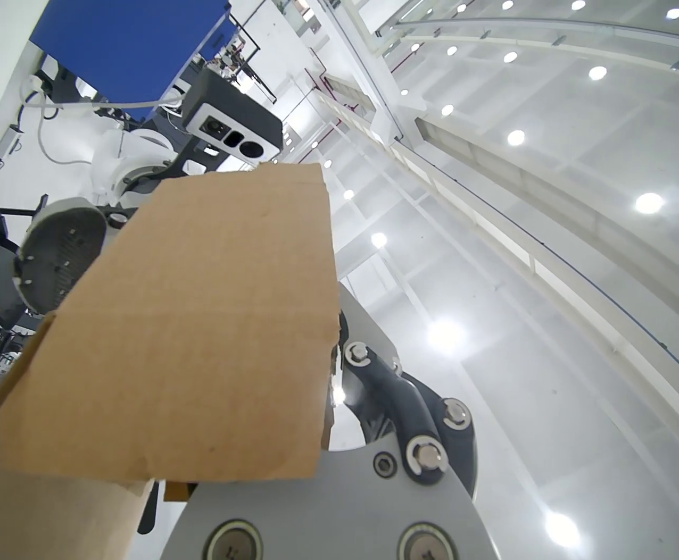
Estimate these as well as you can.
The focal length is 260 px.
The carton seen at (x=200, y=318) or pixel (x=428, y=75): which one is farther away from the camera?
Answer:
pixel (x=428, y=75)
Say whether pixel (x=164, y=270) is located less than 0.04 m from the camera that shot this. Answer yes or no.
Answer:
no
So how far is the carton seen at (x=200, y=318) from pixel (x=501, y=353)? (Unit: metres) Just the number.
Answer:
5.09
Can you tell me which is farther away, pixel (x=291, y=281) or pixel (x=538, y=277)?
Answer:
pixel (x=538, y=277)
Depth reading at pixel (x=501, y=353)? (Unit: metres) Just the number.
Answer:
4.19
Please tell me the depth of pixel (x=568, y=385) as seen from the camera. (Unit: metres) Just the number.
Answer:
3.55
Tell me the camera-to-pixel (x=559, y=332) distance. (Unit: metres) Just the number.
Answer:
3.93
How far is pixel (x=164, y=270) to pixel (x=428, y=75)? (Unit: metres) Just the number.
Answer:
8.61
